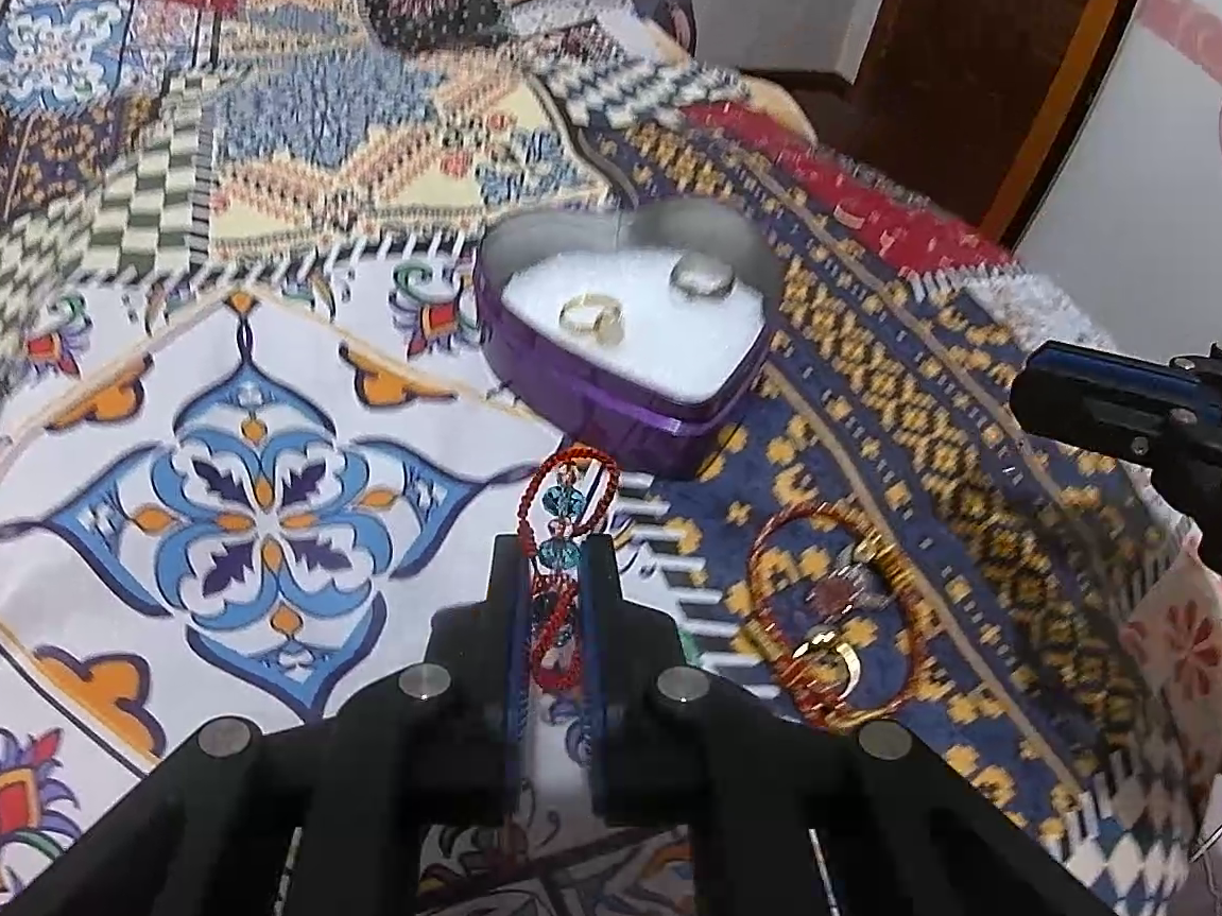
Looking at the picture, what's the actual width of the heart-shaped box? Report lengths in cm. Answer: 9.0 cm.
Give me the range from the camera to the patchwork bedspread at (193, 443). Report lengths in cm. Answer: 16.1 cm.
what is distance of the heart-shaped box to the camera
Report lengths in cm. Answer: 17.6 cm.
